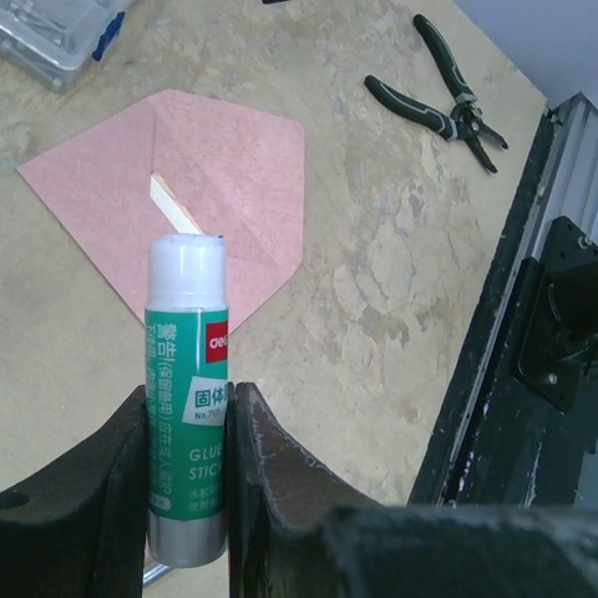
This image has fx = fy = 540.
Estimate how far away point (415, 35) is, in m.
0.540
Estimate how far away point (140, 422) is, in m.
0.109
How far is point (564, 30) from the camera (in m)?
0.586
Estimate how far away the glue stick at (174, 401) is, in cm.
11.6
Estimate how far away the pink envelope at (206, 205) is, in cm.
37.7
